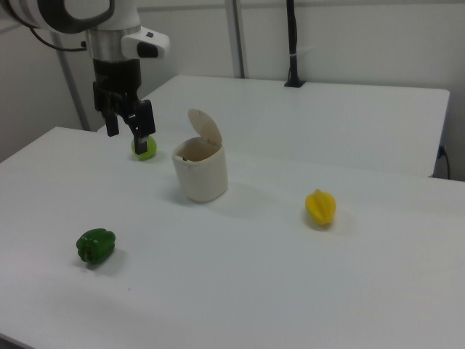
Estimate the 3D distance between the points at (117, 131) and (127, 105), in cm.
11.6
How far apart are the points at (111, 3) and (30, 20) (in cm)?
11.2
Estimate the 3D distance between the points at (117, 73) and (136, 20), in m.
0.088
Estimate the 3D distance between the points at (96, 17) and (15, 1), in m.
0.106
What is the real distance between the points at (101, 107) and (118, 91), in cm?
11.0
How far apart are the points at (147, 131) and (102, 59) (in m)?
0.136
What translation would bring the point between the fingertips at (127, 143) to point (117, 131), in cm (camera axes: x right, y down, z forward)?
-2.6, -2.6, 2.6
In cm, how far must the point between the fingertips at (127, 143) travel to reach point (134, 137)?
5.8
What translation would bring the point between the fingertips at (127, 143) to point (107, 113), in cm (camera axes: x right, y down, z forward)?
-3.2, -5.4, -2.0
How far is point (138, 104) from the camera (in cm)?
72.0
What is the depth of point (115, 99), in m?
0.763
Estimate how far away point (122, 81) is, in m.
0.717
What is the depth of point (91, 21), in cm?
61.5
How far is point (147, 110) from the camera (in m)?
0.733
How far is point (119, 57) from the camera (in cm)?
69.0
